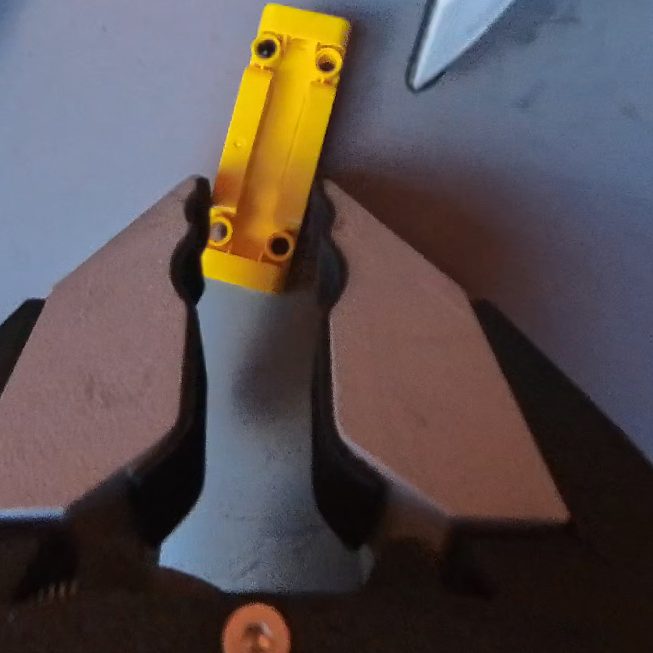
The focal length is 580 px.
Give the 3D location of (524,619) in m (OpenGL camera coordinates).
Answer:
(0.017, -0.025, -0.058)

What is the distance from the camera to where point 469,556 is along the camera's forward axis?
0.222 ft

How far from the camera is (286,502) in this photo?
14.9cm

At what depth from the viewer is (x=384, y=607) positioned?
5.7 centimetres

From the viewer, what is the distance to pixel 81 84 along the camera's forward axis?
0.501 feet

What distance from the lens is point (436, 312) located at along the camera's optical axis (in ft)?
0.311

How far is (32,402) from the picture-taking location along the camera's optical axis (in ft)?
0.245

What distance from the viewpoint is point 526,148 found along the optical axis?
0.153 m

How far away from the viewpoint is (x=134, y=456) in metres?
0.070

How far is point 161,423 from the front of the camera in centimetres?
7.4
